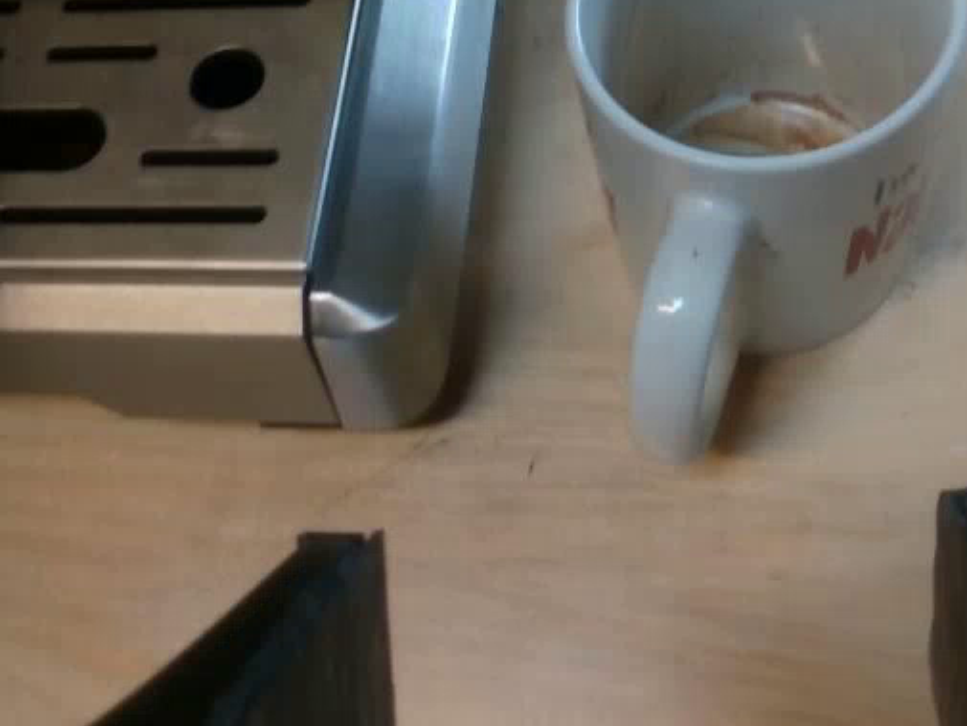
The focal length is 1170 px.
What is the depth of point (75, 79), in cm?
29.4
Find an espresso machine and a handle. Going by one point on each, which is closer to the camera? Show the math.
Espresso machine: at (244, 35), depth ~ 29.6 cm
Handle: at (686, 340), depth ~ 22.9 cm
Comparison: 22.9 < 29.6
Answer: handle
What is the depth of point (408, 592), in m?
0.292
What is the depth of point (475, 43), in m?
0.315
